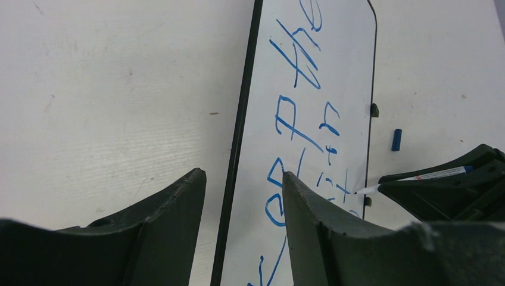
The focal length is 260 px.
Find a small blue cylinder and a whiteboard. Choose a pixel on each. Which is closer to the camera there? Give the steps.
Small blue cylinder: at (396, 138), depth: about 46.0 cm
Whiteboard: at (305, 133), depth: about 26.1 cm
Comparison: 26.1 < 46.0
Closer to the camera: whiteboard
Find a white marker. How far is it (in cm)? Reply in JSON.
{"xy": [465, 169], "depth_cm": 28.7}
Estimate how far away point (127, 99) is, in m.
0.34
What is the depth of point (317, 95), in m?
0.28
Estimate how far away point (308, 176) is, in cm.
26.6
